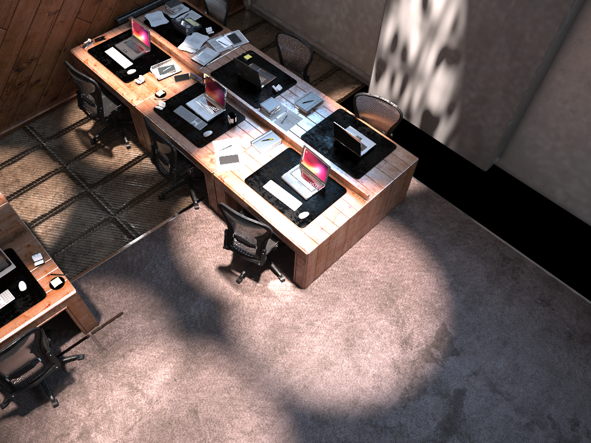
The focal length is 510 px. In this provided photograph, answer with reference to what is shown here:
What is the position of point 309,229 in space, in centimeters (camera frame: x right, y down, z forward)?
(13, 8, 495)

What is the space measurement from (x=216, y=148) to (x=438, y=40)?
107 inches

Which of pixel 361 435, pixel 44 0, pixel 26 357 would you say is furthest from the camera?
pixel 44 0

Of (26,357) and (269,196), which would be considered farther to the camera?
(269,196)

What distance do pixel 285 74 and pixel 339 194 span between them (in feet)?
6.27

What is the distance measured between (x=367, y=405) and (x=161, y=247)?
271 cm

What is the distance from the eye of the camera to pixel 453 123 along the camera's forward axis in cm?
617

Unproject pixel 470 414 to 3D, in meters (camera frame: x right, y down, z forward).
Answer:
(1.61, 1.78, 4.73)

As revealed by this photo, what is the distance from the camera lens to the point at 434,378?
16.1ft

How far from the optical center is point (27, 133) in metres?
6.54

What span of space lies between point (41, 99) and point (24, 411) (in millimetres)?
3947

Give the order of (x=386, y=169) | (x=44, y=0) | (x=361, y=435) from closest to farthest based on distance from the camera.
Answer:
(x=361, y=435), (x=386, y=169), (x=44, y=0)

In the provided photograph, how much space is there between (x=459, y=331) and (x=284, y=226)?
6.84ft

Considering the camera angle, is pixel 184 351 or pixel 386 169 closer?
pixel 184 351

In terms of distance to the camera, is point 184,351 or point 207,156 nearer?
point 184,351

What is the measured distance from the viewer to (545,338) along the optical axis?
5.18 metres

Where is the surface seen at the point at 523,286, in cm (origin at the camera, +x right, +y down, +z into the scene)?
(245, 70, 551)

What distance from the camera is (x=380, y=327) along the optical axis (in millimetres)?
5184

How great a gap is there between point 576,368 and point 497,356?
0.77 m

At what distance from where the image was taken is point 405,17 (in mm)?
5777

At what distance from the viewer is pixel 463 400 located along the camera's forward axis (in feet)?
15.7

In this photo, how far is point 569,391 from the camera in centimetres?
487

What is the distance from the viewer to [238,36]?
21.7 ft
